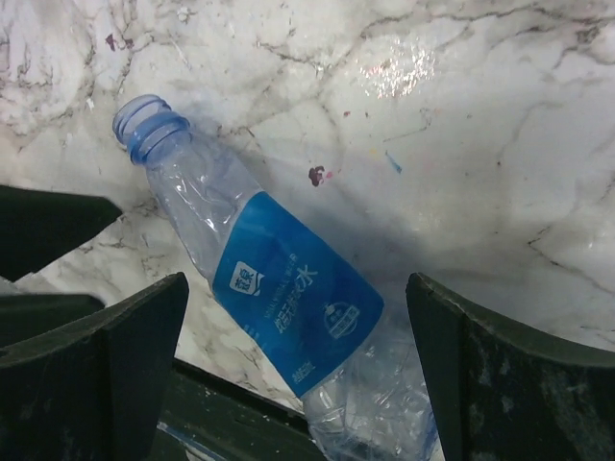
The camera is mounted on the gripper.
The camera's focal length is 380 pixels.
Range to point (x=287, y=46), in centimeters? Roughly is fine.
~16 centimeters
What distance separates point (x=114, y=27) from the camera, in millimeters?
~211 millimeters
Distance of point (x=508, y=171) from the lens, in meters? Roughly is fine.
~0.13 meters
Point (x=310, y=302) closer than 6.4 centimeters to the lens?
no
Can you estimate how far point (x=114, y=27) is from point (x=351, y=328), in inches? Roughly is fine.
~8 inches
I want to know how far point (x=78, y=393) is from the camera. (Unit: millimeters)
~80 millimeters
